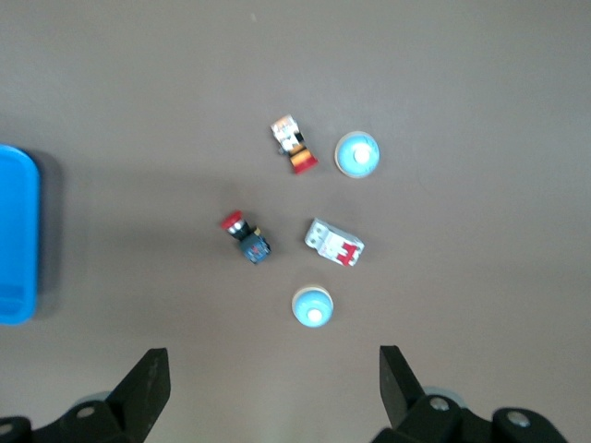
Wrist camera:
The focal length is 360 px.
[request] From where the camera sits, does point x=561, y=284 lie nearer than point x=84, y=88?
[reply] nope
[request] Where along the depth axis is point x=207, y=17, counting from the camera? (Unit: mm) Roughly is fine.
[reply] 477 mm
[request] Find the distance between point x=174, y=91 and the camera. (Unit: mm) Roughly is fine.
[reply] 495 mm
[request] How much distance separates the camera from point x=505, y=218? (Unit: mm) Roughly is fine.
[reply] 557 mm
[request] distance camera point x=337, y=181
(Unit: mm) Roughly is fine.
[reply] 534 mm
